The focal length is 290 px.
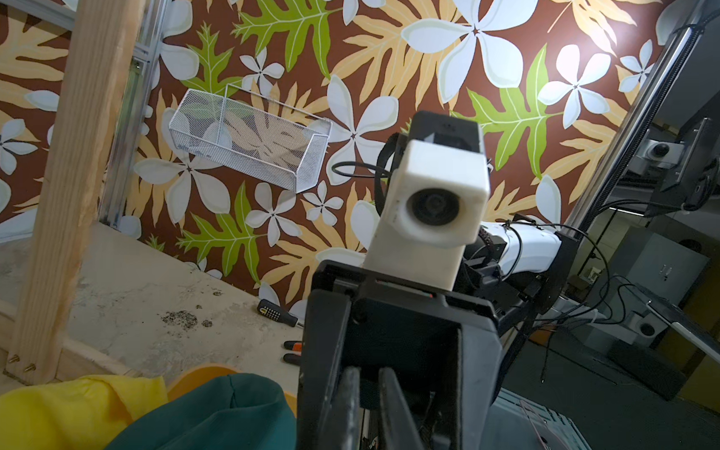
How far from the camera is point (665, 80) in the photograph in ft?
1.694

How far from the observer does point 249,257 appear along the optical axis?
74.5 cm

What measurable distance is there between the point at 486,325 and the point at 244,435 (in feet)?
0.640

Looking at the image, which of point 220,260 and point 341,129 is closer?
point 341,129

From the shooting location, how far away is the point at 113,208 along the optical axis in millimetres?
744

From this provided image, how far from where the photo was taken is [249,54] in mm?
646

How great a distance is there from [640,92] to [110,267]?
110.7 cm

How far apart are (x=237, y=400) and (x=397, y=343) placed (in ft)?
0.614

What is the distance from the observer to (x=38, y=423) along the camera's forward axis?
201mm

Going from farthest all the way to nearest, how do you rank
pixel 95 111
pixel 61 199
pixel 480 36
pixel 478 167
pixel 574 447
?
pixel 574 447 → pixel 480 36 → pixel 61 199 → pixel 95 111 → pixel 478 167

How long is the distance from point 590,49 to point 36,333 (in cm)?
96.4

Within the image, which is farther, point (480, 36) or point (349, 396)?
point (480, 36)

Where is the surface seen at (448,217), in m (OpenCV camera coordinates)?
(0.037, -0.003, 0.117)

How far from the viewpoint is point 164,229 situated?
0.763 meters

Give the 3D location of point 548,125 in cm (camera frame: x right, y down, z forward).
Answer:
(39.9, -19.6, 58.7)

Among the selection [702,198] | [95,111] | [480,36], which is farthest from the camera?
[480,36]

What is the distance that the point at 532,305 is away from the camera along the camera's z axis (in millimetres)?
431

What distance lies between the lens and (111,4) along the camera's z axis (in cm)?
26.0

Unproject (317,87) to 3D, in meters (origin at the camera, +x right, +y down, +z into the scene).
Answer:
(-0.094, -0.286, 0.636)

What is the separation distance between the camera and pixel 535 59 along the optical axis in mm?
566

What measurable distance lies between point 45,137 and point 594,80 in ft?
3.543

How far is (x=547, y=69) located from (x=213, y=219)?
0.822m

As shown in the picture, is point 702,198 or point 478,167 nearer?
point 478,167
